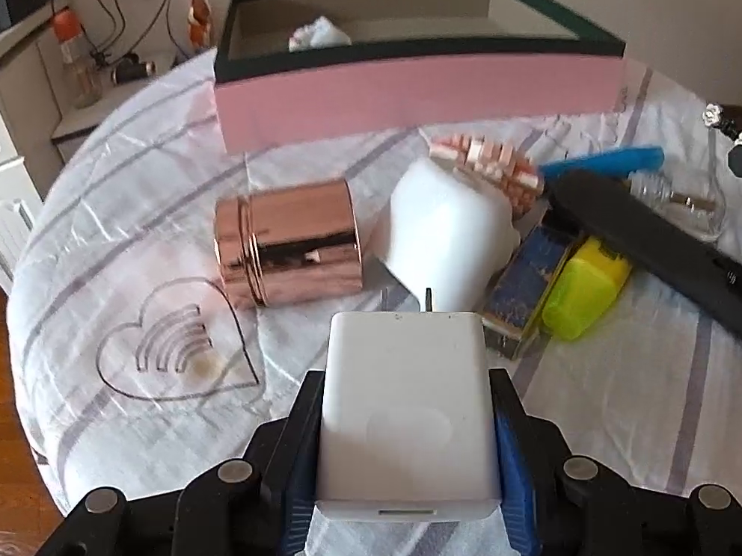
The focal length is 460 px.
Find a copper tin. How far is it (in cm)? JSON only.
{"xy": [290, 241], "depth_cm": 15.7}
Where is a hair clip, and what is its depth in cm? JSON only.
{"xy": [724, 125], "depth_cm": 21.4}
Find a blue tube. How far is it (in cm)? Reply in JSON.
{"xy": [608, 162], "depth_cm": 23.3}
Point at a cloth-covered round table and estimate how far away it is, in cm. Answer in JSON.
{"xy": [638, 409], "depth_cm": 14.6}
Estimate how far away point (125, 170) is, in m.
0.243
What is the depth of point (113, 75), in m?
0.985
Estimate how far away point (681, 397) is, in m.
0.148
